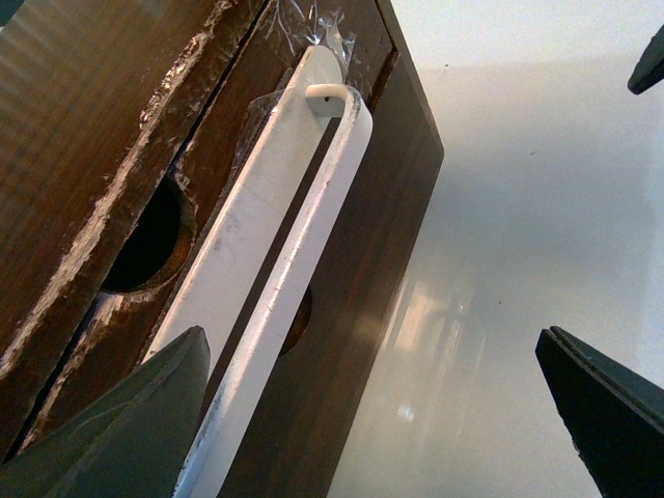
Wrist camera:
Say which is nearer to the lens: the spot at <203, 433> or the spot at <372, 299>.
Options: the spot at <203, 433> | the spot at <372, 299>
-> the spot at <203, 433>
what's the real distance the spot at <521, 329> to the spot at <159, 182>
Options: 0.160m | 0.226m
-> 0.226m
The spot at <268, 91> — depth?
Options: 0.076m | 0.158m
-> 0.158m
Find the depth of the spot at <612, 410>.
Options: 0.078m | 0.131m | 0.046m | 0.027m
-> 0.078m
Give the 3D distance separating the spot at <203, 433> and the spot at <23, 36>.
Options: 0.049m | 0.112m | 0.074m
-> 0.112m
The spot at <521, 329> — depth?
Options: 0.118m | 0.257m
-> 0.257m
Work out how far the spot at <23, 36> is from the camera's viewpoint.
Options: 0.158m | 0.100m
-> 0.100m
